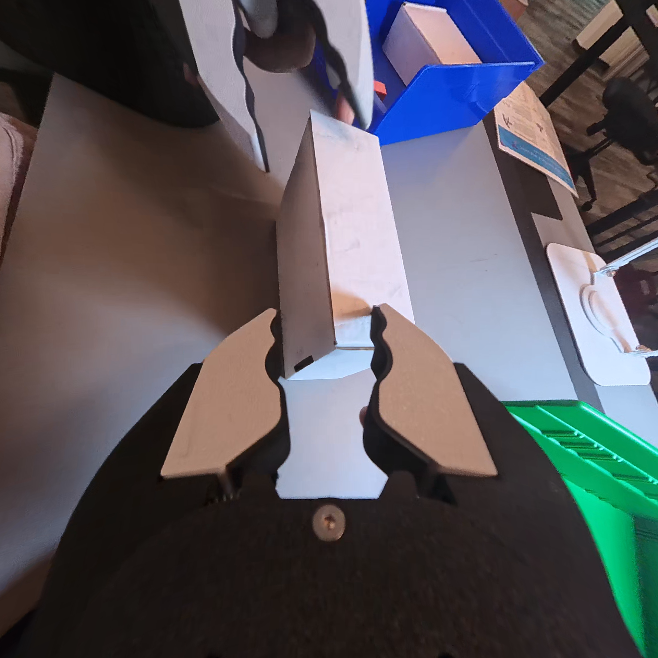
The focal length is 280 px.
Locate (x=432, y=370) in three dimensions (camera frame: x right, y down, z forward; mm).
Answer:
(34, 13, 89)

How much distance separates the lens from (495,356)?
0.323 metres

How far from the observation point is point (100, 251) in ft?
0.670

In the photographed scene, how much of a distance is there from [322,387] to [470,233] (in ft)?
0.995

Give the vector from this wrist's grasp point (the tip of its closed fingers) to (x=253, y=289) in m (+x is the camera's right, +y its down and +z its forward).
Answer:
(-0.065, -0.026, 0.095)

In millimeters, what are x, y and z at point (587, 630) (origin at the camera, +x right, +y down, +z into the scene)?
(38, 44, 41)

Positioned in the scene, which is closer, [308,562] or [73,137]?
[308,562]

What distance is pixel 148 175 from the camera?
0.771 feet

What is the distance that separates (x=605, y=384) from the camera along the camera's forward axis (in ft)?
1.242

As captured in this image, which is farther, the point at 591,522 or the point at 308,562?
the point at 591,522

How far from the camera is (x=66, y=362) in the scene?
0.582 ft

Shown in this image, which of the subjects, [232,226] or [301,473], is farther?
[232,226]

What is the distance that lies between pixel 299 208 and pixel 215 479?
17.3 centimetres

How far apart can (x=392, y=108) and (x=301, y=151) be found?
174 mm

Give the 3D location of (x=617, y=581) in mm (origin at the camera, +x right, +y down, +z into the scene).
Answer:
(298, 261, 285)

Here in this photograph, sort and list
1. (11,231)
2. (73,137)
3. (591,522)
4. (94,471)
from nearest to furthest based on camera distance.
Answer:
(94,471), (11,231), (73,137), (591,522)

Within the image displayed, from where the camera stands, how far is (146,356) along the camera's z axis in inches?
7.66

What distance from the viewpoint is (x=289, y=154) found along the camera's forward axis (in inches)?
11.83

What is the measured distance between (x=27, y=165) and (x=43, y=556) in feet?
0.886

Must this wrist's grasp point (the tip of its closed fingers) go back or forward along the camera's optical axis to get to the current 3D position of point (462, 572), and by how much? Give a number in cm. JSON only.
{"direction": "back", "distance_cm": 10.1}

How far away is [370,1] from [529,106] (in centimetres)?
42.0

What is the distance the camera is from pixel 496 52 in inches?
16.31

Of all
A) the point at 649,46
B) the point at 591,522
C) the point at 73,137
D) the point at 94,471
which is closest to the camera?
the point at 94,471

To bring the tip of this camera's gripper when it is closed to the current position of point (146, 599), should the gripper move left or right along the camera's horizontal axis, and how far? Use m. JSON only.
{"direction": "left", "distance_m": 0.027}

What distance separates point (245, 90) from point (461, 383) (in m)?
0.184

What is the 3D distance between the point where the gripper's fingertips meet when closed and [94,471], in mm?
171

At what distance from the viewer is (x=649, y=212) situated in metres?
2.195
